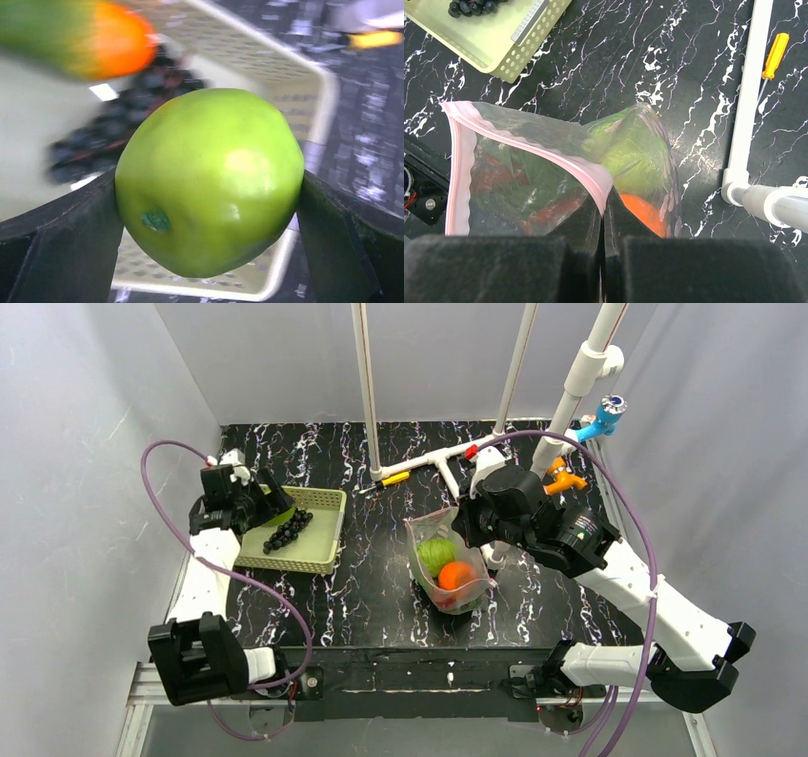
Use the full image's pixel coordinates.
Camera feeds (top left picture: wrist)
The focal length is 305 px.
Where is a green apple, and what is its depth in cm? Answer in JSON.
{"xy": [208, 180], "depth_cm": 10.0}
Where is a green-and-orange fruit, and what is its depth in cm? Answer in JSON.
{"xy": [64, 26], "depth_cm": 20.8}
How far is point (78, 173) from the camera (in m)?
0.241
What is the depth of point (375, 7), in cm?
32.4
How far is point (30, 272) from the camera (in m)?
0.068
